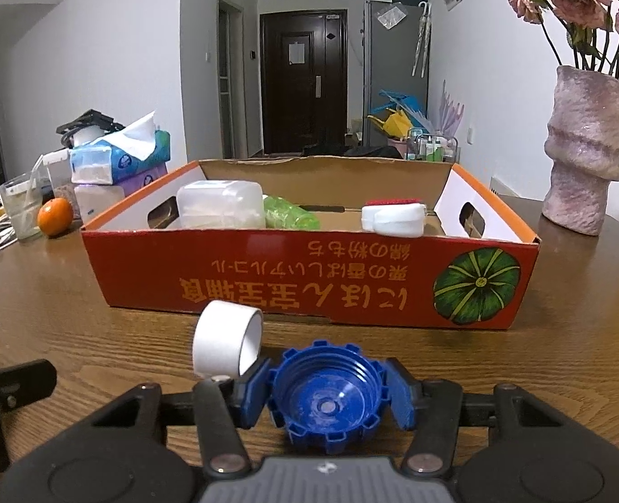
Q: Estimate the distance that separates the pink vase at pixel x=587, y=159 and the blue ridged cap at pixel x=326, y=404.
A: Roughly 0.46 metres.
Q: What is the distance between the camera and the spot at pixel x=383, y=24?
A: 2.33 metres or so.
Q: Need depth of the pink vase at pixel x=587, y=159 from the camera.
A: Maybe 0.32 metres.
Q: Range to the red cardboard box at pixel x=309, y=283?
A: 0.21 metres.
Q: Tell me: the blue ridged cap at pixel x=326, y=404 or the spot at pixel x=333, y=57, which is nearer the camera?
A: The blue ridged cap at pixel x=326, y=404 is nearer the lens.
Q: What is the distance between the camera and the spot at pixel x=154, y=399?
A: About 0.08 metres from the camera.
